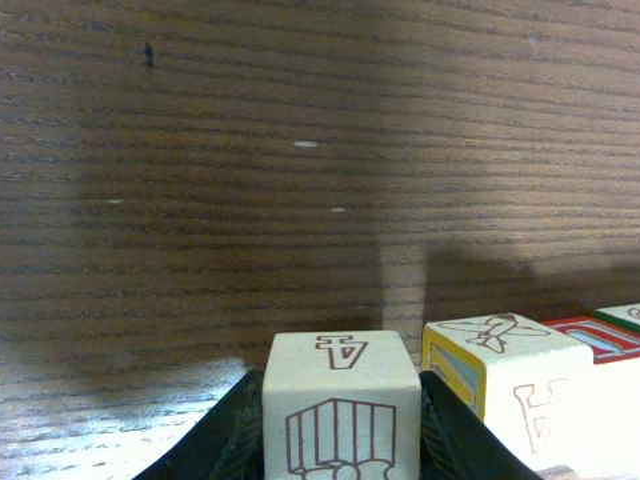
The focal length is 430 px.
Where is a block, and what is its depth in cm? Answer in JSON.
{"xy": [342, 382], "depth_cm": 7.9}
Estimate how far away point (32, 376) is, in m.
0.094
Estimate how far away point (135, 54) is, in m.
0.091
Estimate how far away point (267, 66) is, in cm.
10.0
